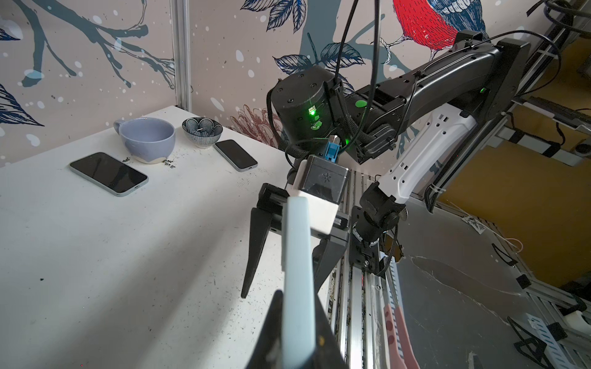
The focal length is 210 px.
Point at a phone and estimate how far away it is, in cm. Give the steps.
Pixel: (114, 176)
Edges: (80, 158), (137, 188)
Size in the image = sqrt((137 - 80)^2 + (188 - 158)^2) = 64 px
True size ≈ 15.3 cm
Depth = focal length * true size / size in the image = 210 * 15.3 / 64 = 50.2 cm
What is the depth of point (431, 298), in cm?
46.7
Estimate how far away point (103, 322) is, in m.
0.290
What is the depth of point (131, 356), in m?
0.273
